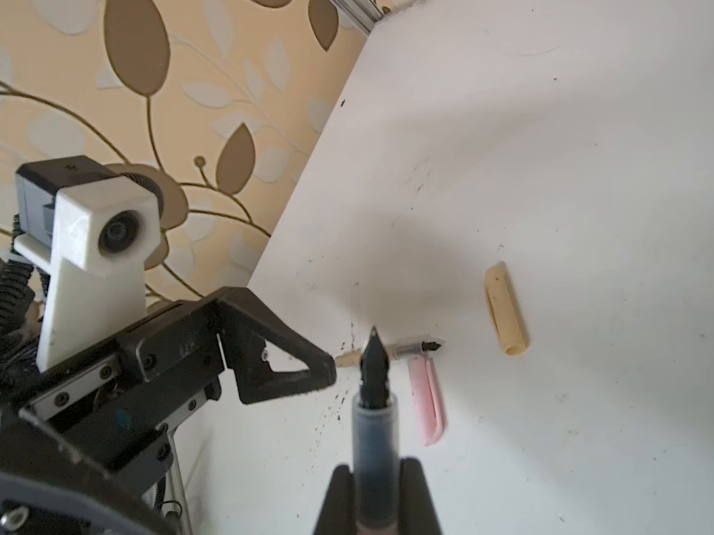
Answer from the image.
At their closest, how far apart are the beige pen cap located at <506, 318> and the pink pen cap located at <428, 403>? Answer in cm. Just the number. 5.8
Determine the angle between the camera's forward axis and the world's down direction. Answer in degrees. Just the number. 58
